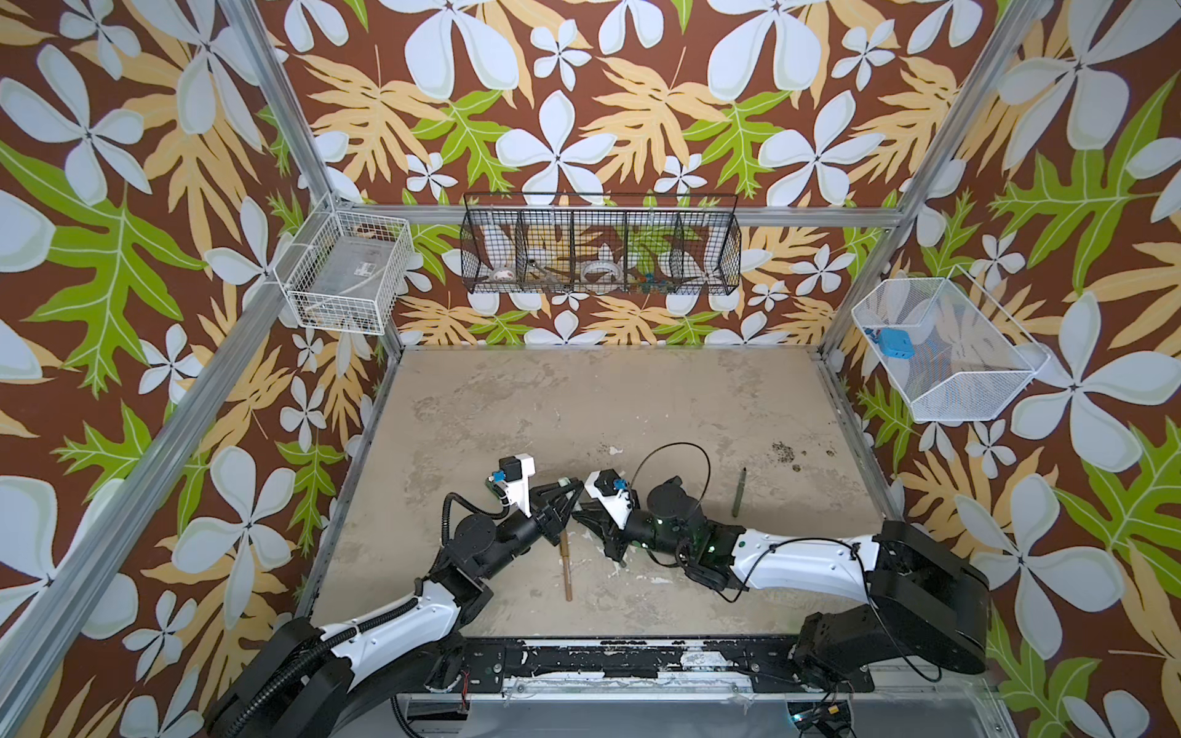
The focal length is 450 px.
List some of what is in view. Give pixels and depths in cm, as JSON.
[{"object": "grey blue pen", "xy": [736, 504], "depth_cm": 94.2}, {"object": "blue object in basket", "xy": [894, 344], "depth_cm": 86.7}]
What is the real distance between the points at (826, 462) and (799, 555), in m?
0.562
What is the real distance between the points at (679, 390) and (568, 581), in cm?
53.7
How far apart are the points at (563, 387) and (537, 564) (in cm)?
44.6
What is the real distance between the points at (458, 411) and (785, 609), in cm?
81.2
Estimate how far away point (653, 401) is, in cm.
111.7
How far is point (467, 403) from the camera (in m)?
1.115
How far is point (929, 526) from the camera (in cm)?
90.5
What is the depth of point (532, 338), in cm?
125.0
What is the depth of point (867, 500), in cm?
95.6
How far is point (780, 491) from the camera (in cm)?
96.3
